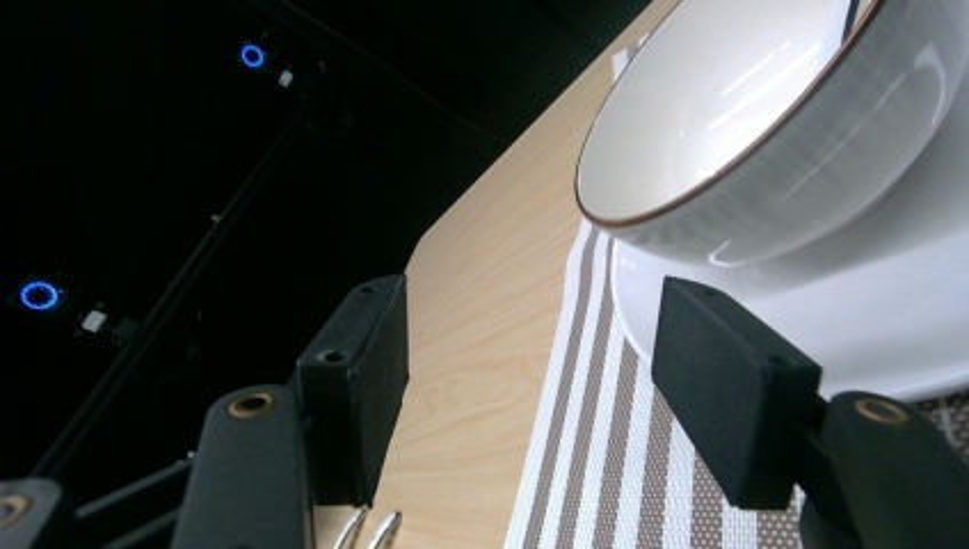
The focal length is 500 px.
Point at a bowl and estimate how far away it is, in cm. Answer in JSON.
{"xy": [789, 172], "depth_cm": 11.5}
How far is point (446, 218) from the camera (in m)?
0.756
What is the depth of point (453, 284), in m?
0.536
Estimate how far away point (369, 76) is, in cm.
153.9
